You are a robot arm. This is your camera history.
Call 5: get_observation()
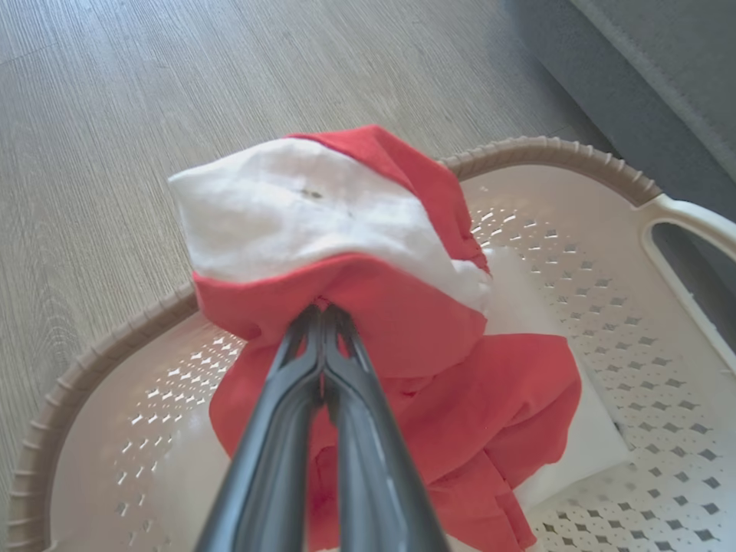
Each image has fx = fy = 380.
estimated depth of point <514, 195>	20.4 cm
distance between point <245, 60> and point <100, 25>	16.5 cm
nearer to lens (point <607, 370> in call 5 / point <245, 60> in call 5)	point <607, 370> in call 5
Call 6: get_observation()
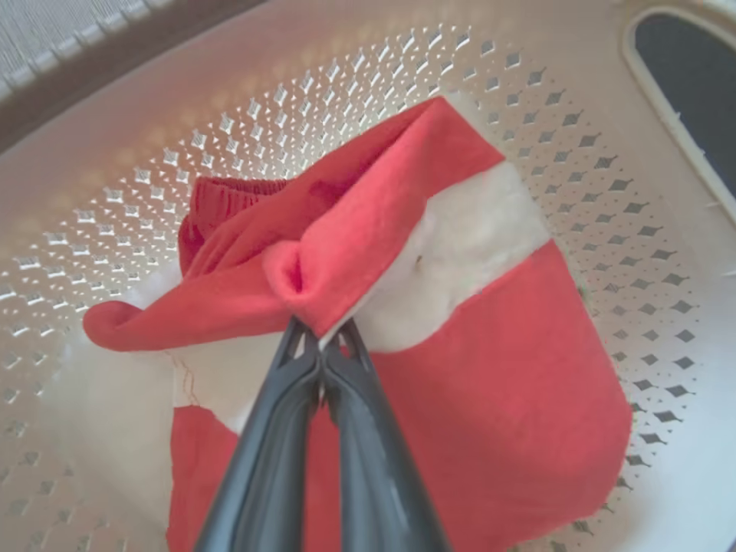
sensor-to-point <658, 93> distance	14.8 cm
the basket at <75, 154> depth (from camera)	9.9 cm
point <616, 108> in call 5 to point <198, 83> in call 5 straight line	36.6 cm
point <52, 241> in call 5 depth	28.5 cm
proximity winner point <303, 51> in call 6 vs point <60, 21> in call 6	point <303, 51> in call 6
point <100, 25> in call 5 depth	35.2 cm
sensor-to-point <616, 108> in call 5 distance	29.5 cm
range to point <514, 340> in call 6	13.5 cm
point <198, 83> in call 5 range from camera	34.6 cm
